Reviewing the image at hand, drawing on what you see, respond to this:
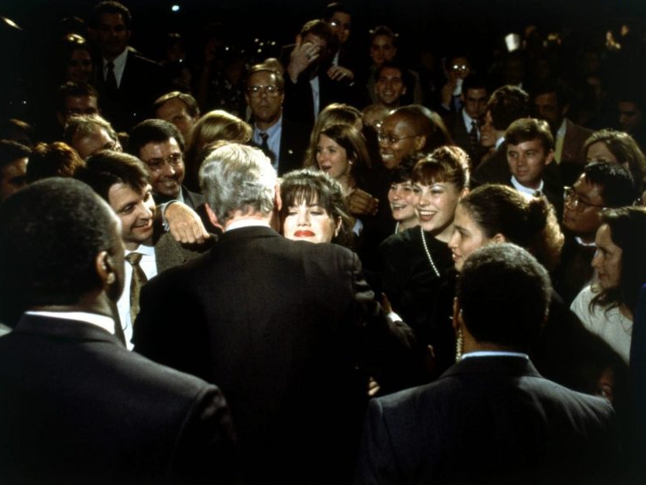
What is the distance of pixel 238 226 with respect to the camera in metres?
2.58

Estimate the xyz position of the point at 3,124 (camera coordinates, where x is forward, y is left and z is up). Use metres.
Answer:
(5.69, 2.07, 0.76)

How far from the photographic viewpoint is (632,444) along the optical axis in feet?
10.2

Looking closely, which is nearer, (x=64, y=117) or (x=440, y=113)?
(x=64, y=117)

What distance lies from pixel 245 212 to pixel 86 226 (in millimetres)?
910

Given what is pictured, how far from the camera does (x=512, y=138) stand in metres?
4.98

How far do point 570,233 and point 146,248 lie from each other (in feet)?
6.87

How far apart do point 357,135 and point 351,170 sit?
0.20 m

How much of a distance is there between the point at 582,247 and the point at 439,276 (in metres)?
0.85

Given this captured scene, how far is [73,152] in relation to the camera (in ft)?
12.7

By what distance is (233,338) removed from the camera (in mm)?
2477

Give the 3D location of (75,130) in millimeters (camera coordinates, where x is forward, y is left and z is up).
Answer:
(4426, 1249, 565)

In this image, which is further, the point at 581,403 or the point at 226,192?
the point at 226,192

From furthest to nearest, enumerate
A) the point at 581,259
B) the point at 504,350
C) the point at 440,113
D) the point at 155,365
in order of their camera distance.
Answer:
the point at 440,113
the point at 581,259
the point at 504,350
the point at 155,365

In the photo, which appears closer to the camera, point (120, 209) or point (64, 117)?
point (120, 209)

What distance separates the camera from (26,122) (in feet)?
19.9

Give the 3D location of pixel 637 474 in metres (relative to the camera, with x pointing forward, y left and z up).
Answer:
(2.20, -0.80, -0.59)

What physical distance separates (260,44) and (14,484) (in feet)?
22.3

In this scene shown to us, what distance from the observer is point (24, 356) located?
164cm

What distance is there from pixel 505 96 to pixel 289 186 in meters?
2.73

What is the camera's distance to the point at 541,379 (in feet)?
6.52

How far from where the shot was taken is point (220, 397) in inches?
65.9

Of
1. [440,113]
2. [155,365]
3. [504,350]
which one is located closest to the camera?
[155,365]
